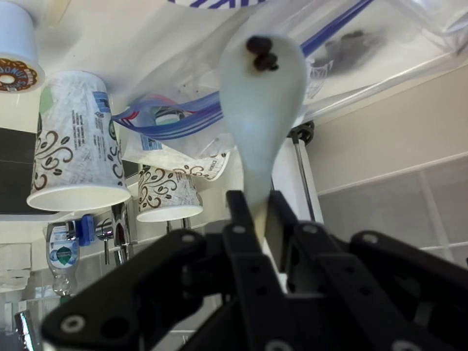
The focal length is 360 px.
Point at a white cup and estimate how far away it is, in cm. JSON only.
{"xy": [80, 139], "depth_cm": 30.0}
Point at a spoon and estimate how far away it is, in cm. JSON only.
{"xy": [265, 107], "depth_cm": 15.0}
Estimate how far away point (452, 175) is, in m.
0.441
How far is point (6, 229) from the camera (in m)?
1.106
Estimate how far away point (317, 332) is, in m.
0.083
